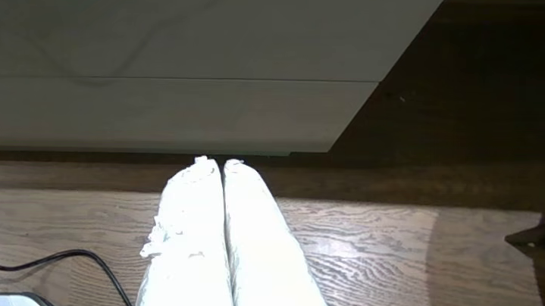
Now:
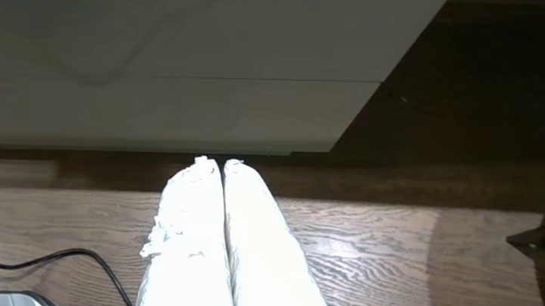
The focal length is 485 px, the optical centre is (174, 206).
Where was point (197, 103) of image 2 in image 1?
[196, 104]
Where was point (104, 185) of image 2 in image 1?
[103, 187]
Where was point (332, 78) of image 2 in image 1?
[330, 78]
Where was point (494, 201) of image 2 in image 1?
[493, 200]
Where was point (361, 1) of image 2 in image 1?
[359, 1]
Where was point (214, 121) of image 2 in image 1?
[213, 122]
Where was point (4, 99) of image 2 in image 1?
[3, 101]
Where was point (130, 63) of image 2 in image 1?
[129, 64]
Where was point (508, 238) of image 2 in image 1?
[507, 238]
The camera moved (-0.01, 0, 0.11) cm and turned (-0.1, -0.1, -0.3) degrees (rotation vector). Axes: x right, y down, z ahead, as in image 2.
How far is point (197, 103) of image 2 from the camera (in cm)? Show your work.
Match in image 1: (196, 104)
Lens distortion: small
Without the rotation = (196, 104) rotated by (0.1, 0.1, 0.3) degrees = (197, 103)
Shift in x = 197 - 197 = 0 px, too small to triangulate
Depth ~ 71.9 cm
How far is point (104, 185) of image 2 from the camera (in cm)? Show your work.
Match in image 1: (103, 187)
Lens distortion: small
Without the rotation = (103, 187) rotated by (0.1, 0.1, 0.3) degrees = (104, 186)
Shift in y = 186 - 185 = 1 px, too small to triangulate
Depth ~ 95.7 cm
